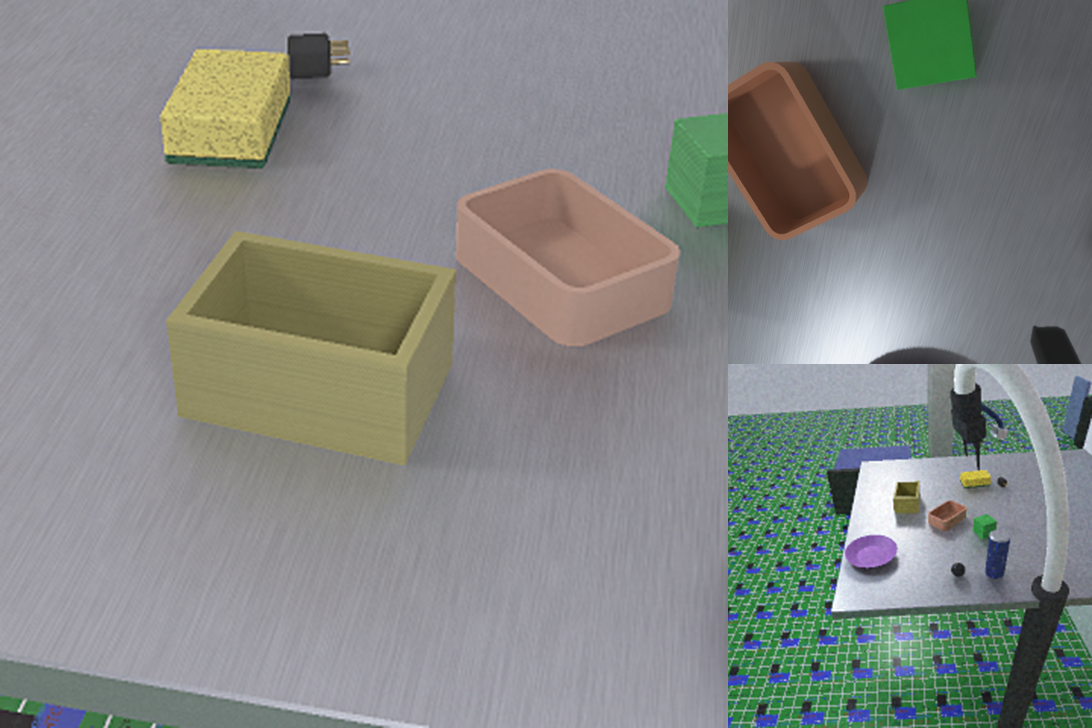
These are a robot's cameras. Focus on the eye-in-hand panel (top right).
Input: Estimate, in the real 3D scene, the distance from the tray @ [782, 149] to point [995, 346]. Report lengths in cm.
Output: 26 cm
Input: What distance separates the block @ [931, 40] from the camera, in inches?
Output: 10 in
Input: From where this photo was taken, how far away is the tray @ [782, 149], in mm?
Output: 347 mm
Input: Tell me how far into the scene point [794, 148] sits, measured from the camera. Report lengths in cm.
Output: 35 cm
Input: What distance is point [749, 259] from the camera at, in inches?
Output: 15 in
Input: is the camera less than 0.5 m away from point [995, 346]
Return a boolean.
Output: True
